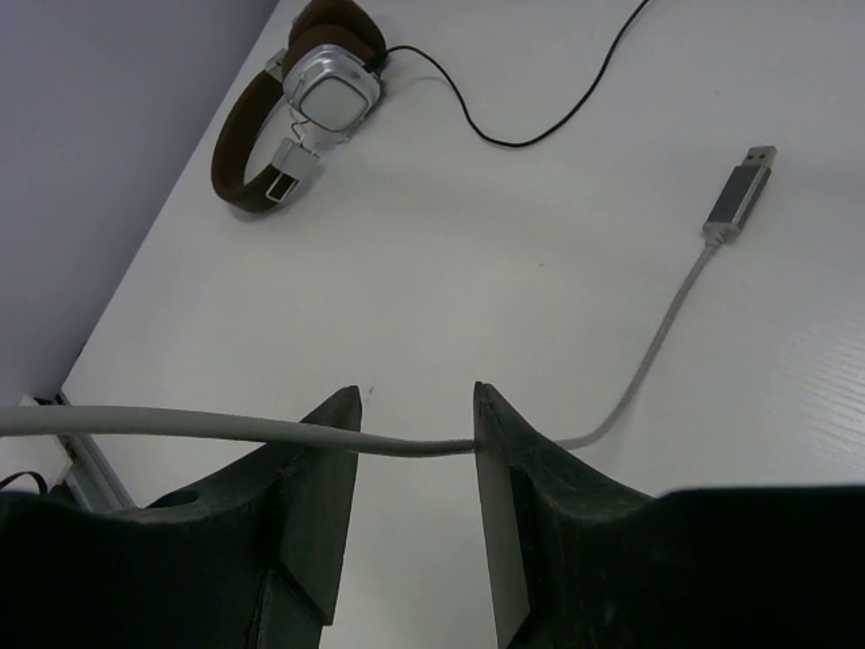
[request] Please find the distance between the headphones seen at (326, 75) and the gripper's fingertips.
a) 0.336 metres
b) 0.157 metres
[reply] a
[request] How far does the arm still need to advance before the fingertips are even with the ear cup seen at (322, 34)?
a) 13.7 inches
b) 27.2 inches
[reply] a
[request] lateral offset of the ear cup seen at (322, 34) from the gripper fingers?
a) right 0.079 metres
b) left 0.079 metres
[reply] b
